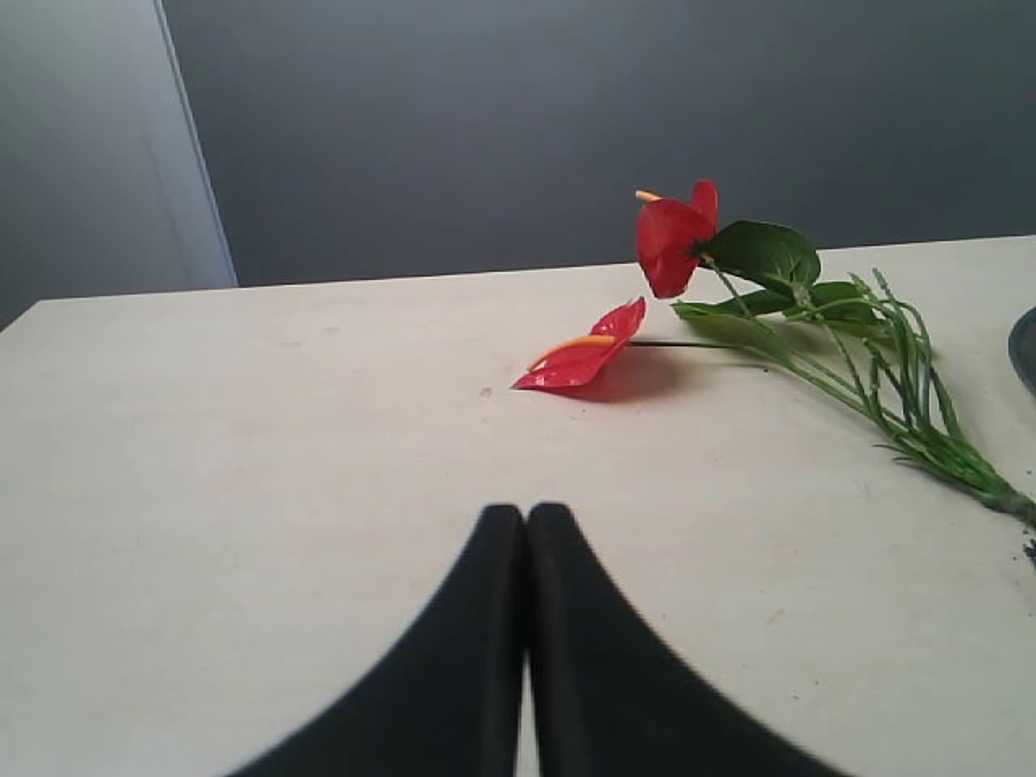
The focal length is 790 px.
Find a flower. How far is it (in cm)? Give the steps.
Location: (570, 365)
Edges: (532, 389), (641, 320)
Size in pixels = √((641 - 532)² + (389 - 320)²) = 129 px
Physical size ≈ 8.8 cm
Distance = focal length · physical size / size in pixels = 790 · 8.8 / 129 = 53.9 cm
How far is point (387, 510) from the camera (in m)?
0.438
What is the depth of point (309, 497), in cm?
45.2
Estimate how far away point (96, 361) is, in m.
0.619
